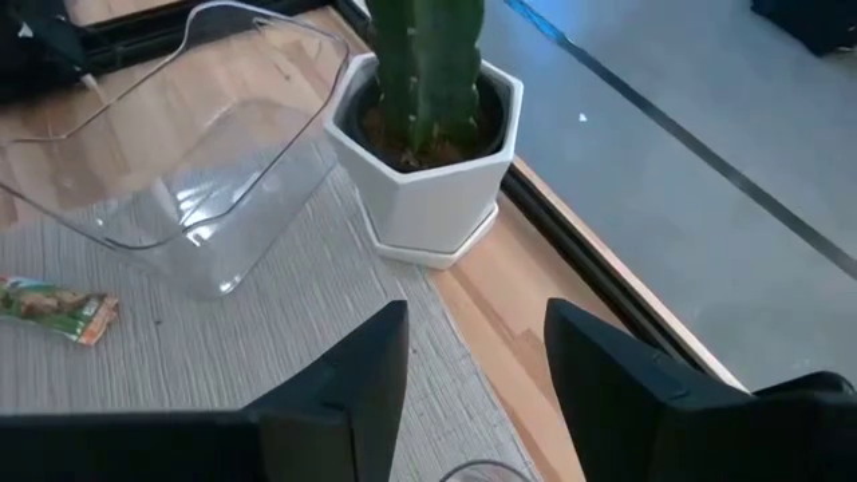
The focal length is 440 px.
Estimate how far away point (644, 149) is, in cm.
166.0
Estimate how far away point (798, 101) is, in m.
1.81
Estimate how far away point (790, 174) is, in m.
1.59
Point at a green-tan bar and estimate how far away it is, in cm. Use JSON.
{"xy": [59, 307], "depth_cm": 34.5}
